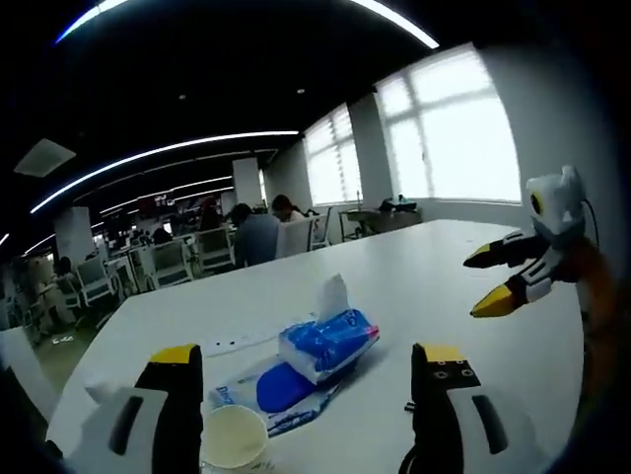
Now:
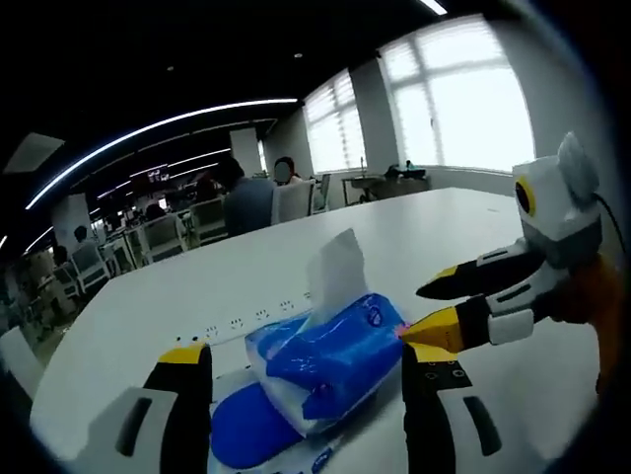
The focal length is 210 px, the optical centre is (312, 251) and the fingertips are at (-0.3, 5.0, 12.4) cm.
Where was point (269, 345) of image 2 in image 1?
[296, 334]
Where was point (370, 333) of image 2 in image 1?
[349, 328]
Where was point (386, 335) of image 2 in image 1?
[359, 329]
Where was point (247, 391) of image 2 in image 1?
[279, 367]
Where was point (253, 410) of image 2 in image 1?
[283, 377]
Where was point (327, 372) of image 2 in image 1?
[327, 345]
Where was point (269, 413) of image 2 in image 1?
[293, 377]
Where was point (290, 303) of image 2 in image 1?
[299, 319]
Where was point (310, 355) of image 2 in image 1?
[319, 336]
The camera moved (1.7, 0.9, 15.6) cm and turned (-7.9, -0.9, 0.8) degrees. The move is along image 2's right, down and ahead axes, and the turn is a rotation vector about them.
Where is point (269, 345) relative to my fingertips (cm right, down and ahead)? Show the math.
Match in image 1: (296, 334)
Lens distortion: small
Without the rotation = (296, 334) rotated by (7.9, 0.9, -0.8) degrees = (301, 302)
Shift in y = 302 - 345 = -43 px
Pixels from centre = 302 - 251 = 51 px
Depth = (focal length * move down - pixels from centre * move ahead) / shift = (210 * 0.9 - 51 * 15.6) / (-43) = (189 - 795.6) / (-43) = -606.6 / (-43) = 14.1 cm
Right of the camera: about -3.1 cm
Down from the camera: about 6.9 cm
From the fingertips = (right, down, depth) - fingertips = (-3.1, 6.9, 14.1) - (-0.3, 5.0, 12.4) = (-2.8, 1.9, 1.7) cm
Between the fingers? no
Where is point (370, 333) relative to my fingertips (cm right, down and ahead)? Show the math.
Match in image 1: (349, 328)
Lens distortion: too large to triangulate
Depth by eye: about 14.8 cm
Right of the camera: about 4.5 cm
Down from the camera: about 6.3 cm
From the fingertips = (right, down, depth) - fingertips = (4.5, 6.3, 14.8) - (-0.3, 5.0, 12.4) = (4.8, 1.3, 2.4) cm
Between the fingers? no
